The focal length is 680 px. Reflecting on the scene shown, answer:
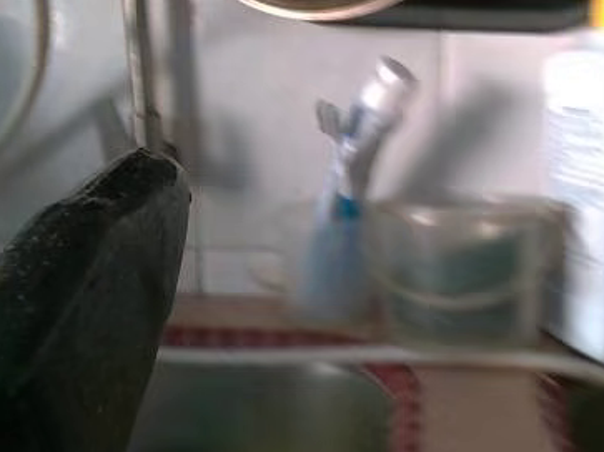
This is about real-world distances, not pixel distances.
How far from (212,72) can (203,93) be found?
0.058 feet

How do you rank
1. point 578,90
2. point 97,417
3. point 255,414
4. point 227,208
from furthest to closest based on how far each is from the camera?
point 227,208 → point 255,414 → point 578,90 → point 97,417

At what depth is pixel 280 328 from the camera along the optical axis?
1.557 feet

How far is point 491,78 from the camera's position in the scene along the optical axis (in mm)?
461

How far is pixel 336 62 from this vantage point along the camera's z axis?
0.477m

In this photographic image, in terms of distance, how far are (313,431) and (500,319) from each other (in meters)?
0.144

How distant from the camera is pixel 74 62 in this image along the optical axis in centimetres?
51.1

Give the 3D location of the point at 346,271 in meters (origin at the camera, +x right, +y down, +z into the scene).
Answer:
(0.030, 0.030, 0.455)

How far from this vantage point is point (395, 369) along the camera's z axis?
41.4 centimetres

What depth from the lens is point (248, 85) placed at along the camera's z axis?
1.615 feet

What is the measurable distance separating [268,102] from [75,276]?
17.19 inches

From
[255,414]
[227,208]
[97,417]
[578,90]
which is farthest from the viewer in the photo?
[227,208]

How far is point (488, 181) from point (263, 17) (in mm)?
203

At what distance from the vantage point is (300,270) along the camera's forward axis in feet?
1.512

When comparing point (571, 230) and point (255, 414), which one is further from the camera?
point (255, 414)

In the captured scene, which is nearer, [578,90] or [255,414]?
[578,90]

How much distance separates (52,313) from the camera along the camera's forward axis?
2.51 inches

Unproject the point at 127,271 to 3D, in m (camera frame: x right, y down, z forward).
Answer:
(-0.019, 0.005, 0.077)

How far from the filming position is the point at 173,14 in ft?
1.600

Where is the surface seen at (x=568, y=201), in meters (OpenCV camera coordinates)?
(0.164, -0.015, 0.403)

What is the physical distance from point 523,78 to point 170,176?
1.365ft

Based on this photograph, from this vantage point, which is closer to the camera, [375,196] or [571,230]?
[571,230]

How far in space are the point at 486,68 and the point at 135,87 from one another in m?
0.250
